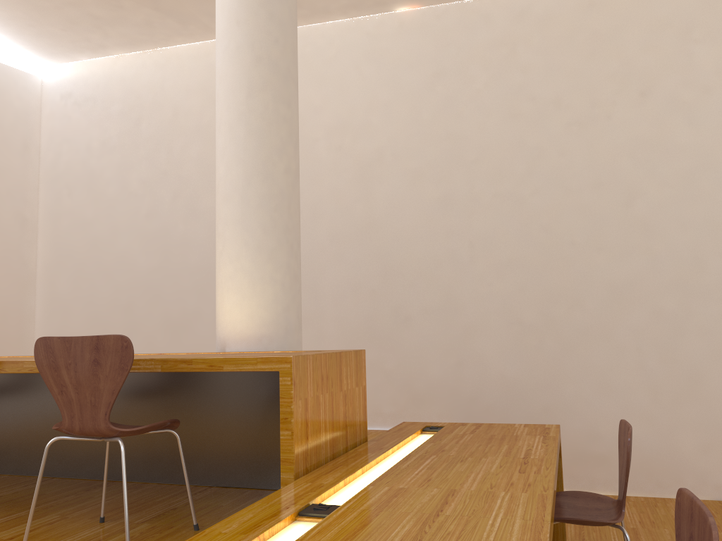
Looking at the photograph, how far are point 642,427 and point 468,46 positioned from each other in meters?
2.87

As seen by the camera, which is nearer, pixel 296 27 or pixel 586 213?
pixel 296 27

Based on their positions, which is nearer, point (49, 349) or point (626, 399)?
point (49, 349)

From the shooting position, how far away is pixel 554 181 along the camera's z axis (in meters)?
4.26

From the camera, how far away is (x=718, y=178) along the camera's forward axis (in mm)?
3945

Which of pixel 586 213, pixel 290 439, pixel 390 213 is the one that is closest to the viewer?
pixel 290 439

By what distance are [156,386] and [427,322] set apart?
6.76ft

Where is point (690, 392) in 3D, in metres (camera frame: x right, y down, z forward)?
(2.05, 0.76, 3.89)

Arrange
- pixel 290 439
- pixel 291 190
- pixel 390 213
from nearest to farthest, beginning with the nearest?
pixel 290 439
pixel 291 190
pixel 390 213

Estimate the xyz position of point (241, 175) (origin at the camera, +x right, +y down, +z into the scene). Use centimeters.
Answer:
(-58, -46, 303)

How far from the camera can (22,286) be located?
215 inches

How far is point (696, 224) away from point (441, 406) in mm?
2035

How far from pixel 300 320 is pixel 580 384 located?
2053 millimetres

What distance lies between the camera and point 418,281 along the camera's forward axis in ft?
14.8

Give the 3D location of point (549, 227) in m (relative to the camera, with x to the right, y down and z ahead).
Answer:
(1.28, -0.29, 4.24)

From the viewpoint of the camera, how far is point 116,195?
5406 millimetres

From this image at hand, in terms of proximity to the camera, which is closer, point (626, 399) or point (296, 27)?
point (296, 27)

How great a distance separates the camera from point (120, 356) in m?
1.95

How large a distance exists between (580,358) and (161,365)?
289 cm

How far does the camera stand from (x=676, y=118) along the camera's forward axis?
4055 mm

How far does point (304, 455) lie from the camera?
2.05 meters

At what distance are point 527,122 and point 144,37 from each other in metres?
3.21

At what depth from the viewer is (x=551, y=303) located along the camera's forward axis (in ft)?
13.8
